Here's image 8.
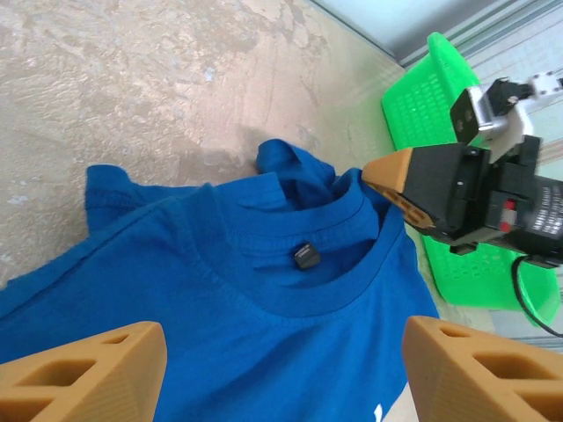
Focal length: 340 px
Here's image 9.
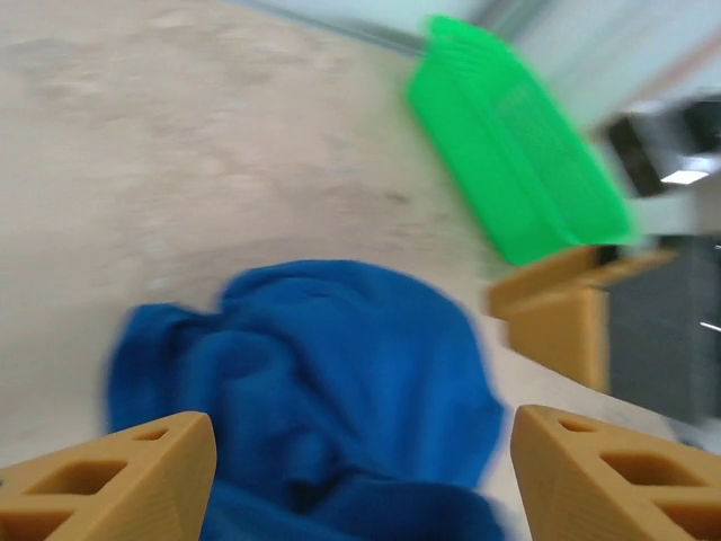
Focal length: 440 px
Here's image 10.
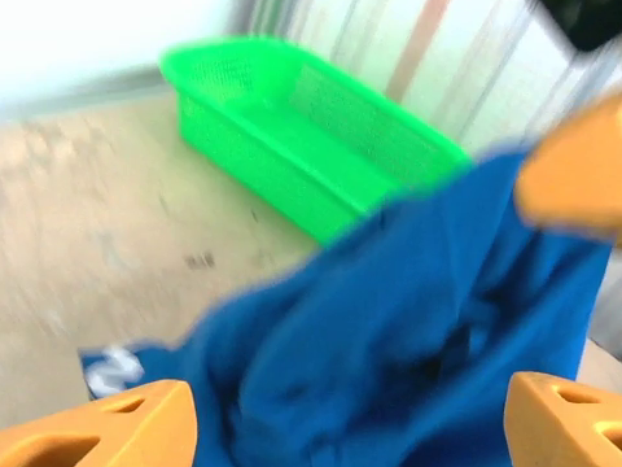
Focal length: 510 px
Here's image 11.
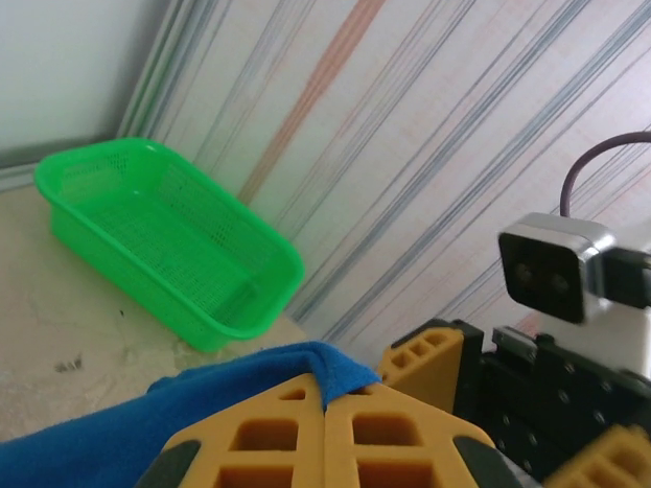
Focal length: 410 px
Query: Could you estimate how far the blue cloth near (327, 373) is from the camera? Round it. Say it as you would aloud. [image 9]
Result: nineteen centimetres
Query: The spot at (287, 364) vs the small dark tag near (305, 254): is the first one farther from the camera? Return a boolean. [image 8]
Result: false
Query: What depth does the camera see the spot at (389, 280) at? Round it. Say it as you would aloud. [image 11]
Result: seventy-three centimetres
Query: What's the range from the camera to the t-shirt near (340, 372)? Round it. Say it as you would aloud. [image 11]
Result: eight centimetres
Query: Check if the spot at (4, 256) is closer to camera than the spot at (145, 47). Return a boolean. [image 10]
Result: true
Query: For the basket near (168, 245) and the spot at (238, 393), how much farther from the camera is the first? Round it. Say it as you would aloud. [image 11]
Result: fifty-nine centimetres
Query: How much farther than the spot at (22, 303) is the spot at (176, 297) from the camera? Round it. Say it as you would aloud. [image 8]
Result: three centimetres
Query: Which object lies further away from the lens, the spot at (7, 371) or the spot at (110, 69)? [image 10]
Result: the spot at (110, 69)
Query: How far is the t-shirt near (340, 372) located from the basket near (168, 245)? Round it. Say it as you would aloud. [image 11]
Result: sixty-six centimetres
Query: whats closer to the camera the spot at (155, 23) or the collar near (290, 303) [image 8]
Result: the collar near (290, 303)
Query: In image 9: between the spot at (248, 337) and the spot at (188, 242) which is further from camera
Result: the spot at (188, 242)
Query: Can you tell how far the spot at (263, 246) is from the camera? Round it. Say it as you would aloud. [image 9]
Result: thirty-six centimetres
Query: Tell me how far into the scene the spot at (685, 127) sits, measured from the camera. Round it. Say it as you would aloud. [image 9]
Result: seventeen centimetres
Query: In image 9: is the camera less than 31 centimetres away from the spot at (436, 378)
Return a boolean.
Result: true
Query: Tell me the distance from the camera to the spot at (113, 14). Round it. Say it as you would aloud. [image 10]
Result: sixty-nine centimetres
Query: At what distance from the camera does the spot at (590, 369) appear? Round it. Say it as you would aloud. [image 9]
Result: fifteen centimetres
